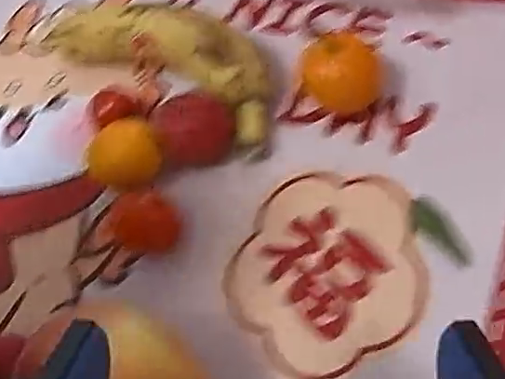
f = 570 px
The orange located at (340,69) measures 1.5 inches across.
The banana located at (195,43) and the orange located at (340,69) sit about 2.8 inches from each other.
